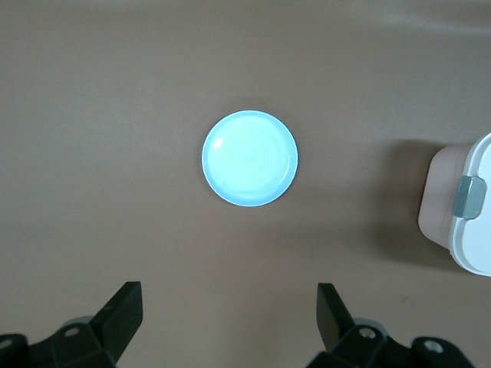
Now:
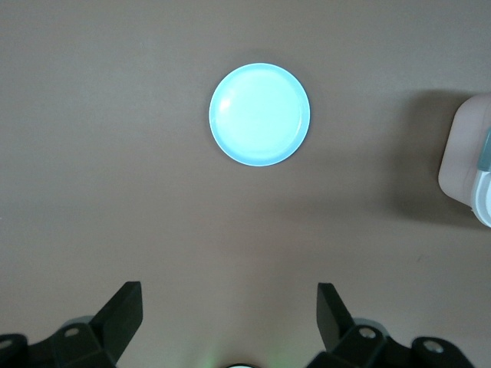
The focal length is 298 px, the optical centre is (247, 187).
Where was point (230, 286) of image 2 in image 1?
[216, 327]
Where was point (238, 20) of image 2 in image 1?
[232, 71]
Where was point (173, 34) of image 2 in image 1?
[171, 81]
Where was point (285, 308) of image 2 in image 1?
[272, 351]
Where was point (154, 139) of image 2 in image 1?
[147, 177]
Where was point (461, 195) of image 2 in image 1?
[440, 238]
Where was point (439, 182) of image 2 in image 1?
[419, 225]
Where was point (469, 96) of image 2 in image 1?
[443, 146]
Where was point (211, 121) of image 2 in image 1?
[203, 162]
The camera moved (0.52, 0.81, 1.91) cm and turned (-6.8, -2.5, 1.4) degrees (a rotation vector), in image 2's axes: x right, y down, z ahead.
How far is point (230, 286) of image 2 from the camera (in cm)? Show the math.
Same point in image 1: (216, 327)
Lens distortion: small
Corrected for the turn = (216, 327) rotated by (6.8, 2.5, -1.4) degrees = (233, 286)
Disparity in x = 233 − 230 = 3 px, too small to triangulate
Estimated depth ≈ 64.5 cm
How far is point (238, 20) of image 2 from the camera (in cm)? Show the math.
Same point in image 1: (232, 71)
Lens distortion: small
Corrected for the turn = (232, 71) rotated by (6.8, 2.5, -1.4) degrees = (241, 29)
Disparity in y = 29 − 20 = 9 px, too small to triangulate
Estimated depth ≈ 53.2 cm
